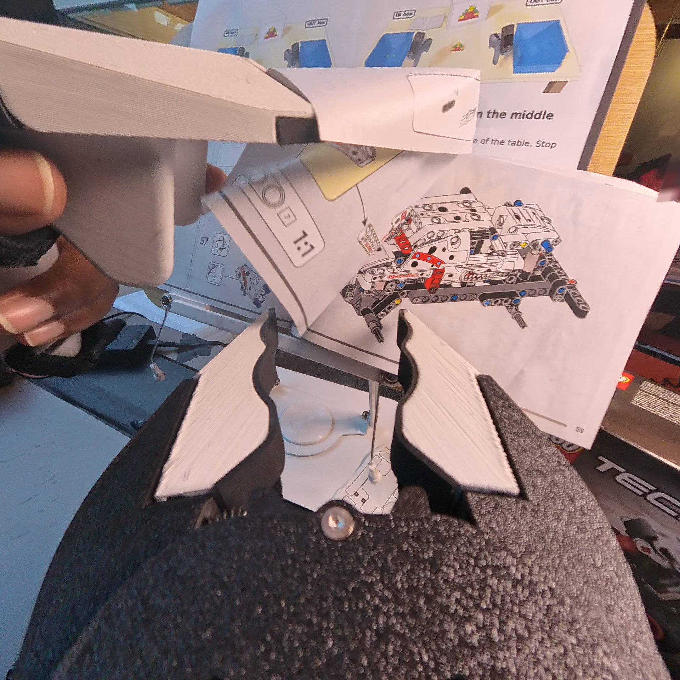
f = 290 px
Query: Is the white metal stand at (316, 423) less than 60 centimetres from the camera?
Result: Yes.
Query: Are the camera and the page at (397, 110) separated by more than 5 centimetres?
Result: Yes.
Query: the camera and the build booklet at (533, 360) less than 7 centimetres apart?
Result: No.
